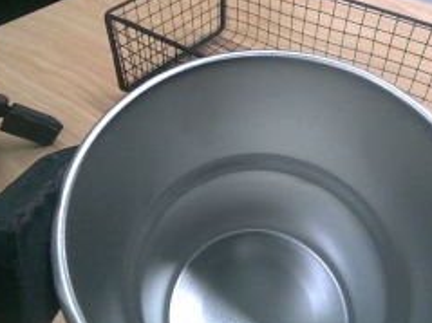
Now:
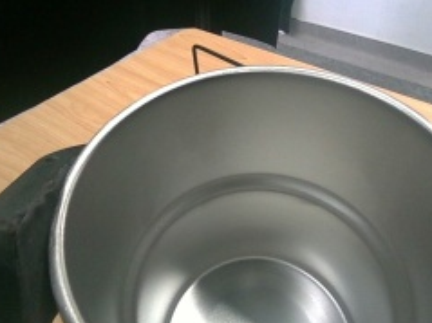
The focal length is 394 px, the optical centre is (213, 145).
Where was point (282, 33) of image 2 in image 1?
out of view
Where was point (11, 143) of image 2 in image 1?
[29, 33]
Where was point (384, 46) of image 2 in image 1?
hidden
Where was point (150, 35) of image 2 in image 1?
out of view
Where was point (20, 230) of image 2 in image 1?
on the gripper
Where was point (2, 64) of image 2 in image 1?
out of view
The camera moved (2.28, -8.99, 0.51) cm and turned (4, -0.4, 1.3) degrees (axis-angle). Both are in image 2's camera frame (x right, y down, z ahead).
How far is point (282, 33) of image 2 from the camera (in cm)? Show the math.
Match in image 1: out of view, so can't triangulate
Depth by eye ≈ 211.0 cm
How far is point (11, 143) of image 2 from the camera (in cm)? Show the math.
Match in image 1: (29, 33)
Lens distortion: small
Corrected for the turn = (29, 33) rotated by (-4, 0.4, -1.3) degrees = (33, 67)
Disparity in y = 67 − 143 = -76 px
Pixels from centre = 67 − 145 = -78 px
Depth = (focal length × move down − pixels from centre × move ahead) / disparity = (394 × (-8.99) − (-78) × 0.51) / (-76) = (-3542.06 − (-39.78)) / (-76) = -3502.28 / (-76) = 46.1 cm
